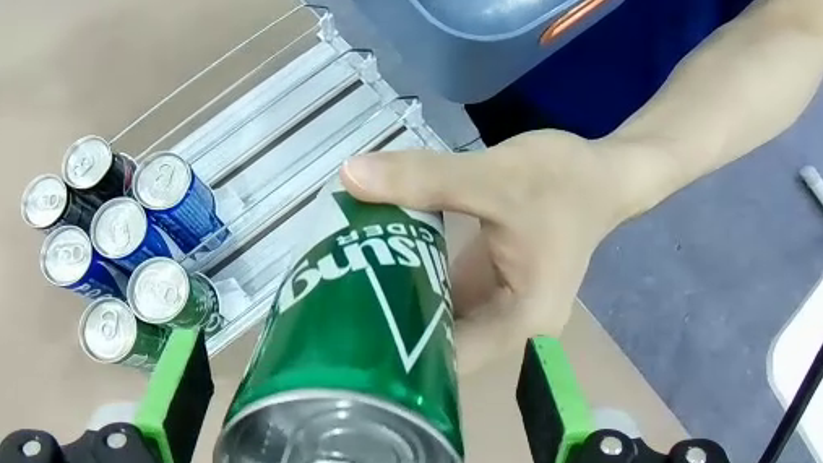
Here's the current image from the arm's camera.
the blue can at (177,200) broader than 10 centimetres
Return a boolean.

false

which one closer to camera, the green can at (331,416) or the blue can at (177,200)?

the green can

